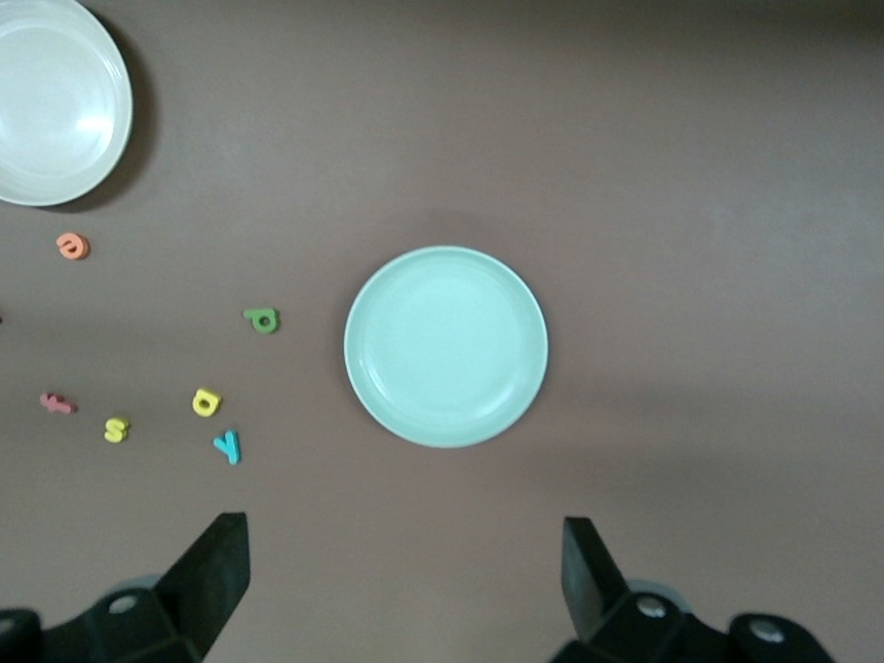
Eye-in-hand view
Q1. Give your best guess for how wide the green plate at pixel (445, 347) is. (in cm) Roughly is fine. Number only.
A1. 20

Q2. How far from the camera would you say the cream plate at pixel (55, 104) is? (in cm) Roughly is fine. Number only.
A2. 52

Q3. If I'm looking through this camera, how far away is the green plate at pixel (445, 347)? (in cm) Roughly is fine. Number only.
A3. 55

